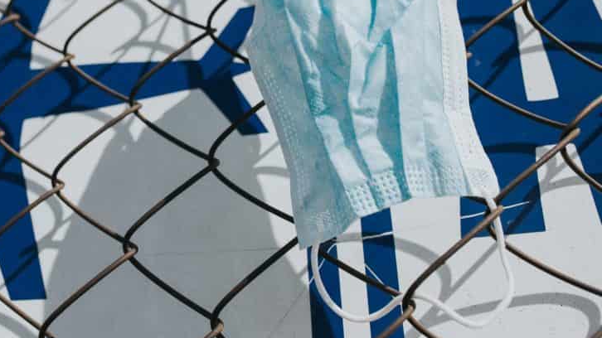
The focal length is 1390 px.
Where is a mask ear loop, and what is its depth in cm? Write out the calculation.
Pixel: (422, 296)
Opposite edges: (322, 299), (512, 277)
Size in the image = √((512 - 322)² + (299 - 277)²) = 191 px
Actual size ≈ 9.7 cm
Distance = focal length · actual size / size in the image = 1390 · 9.7 / 191 = 70.6 cm
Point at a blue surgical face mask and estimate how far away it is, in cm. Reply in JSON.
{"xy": [361, 74], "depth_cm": 71.7}
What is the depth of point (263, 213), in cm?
86.0
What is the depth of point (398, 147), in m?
0.711
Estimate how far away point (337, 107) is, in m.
0.720
